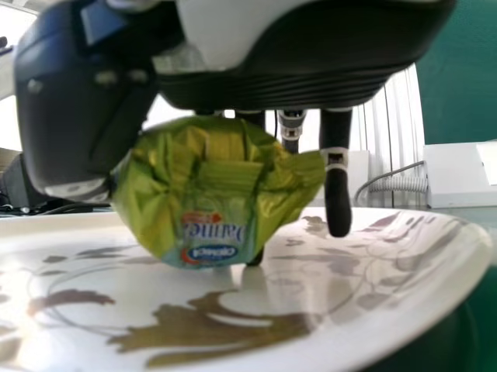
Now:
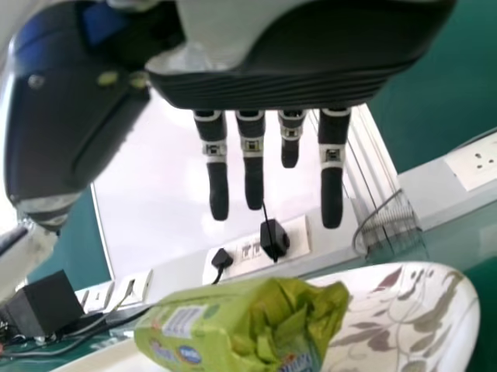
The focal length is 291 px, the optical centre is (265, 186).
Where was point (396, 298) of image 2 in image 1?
[382, 240]
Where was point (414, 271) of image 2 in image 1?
[412, 217]
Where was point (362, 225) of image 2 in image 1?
[371, 182]
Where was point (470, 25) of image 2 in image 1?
out of view
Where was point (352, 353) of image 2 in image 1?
[305, 268]
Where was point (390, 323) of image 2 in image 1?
[364, 255]
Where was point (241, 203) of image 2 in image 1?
hidden
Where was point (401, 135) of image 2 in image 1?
[442, 107]
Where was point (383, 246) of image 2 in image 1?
hidden
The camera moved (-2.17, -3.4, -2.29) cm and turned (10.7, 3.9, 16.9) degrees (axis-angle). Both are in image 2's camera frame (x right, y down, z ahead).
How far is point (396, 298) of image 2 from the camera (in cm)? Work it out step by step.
In image 1: (382, 240)
Lens distortion: too large to triangulate
Estimated depth ≈ 16.8 cm
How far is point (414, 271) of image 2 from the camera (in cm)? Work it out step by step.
In image 1: (412, 217)
Lens distortion: too large to triangulate
Estimated depth ≈ 17.7 cm
